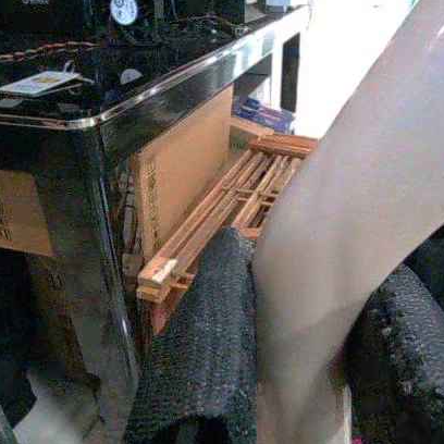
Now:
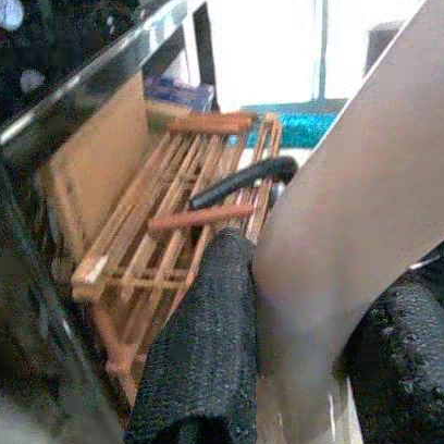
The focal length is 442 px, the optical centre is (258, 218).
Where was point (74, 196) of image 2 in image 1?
[154, 194]
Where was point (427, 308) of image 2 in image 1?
on the gripper
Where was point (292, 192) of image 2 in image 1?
moved
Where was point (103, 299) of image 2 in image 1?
[166, 301]
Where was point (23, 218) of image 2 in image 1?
[106, 201]
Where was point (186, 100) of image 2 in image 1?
[269, 122]
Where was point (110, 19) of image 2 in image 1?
[214, 30]
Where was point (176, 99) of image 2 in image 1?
[259, 120]
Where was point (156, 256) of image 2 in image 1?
hidden
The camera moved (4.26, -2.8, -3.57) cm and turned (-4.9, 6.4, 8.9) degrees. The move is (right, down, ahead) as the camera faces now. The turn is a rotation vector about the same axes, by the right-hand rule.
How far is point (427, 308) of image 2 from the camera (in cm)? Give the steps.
Match in image 1: it moves with the camera, so can't triangulate
Depth ≈ 6.7 cm
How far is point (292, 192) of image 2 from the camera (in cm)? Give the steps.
Match in image 1: it moved, so can't triangulate
Depth ≈ 7.0 cm
